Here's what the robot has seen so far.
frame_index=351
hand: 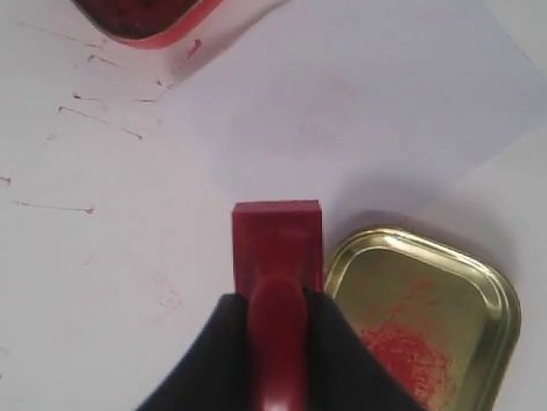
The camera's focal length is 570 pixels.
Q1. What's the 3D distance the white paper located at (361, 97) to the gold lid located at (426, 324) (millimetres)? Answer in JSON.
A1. {"result_mm": 102}

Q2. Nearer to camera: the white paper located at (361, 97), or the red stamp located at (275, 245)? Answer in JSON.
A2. {"result": "red stamp"}

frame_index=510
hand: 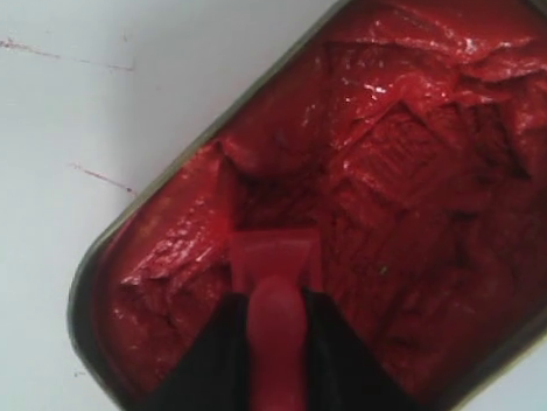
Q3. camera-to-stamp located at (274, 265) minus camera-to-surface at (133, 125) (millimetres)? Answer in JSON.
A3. {"result_mm": -38}

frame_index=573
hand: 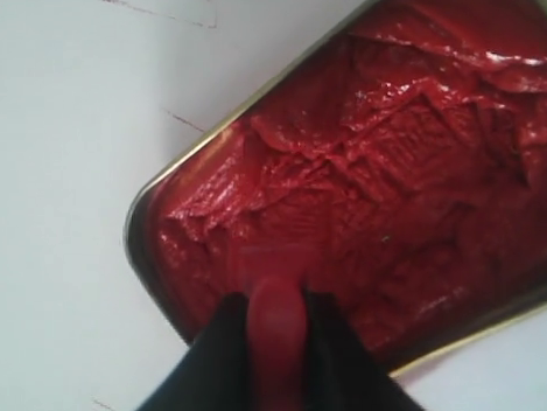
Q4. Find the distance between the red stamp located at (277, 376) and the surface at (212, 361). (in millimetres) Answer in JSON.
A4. {"result_mm": 19}

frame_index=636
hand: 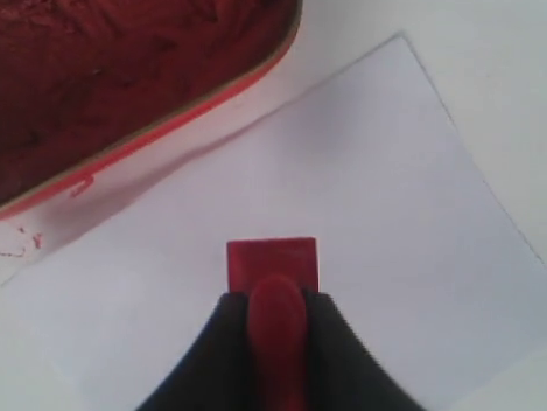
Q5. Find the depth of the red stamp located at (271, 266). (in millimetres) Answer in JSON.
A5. {"result_mm": 126}

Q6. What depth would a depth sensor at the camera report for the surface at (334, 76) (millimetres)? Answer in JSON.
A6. {"result_mm": 186}

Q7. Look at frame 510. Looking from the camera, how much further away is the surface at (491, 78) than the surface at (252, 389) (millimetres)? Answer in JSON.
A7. {"result_mm": 30}

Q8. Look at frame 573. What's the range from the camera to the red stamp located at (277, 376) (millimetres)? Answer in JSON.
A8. {"result_mm": 104}

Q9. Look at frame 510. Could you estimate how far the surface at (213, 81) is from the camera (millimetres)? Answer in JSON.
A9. {"result_mm": 156}

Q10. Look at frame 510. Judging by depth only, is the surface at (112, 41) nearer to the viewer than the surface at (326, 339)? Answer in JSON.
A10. {"result": false}

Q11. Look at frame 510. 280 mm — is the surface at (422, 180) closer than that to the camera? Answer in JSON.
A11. {"result": true}

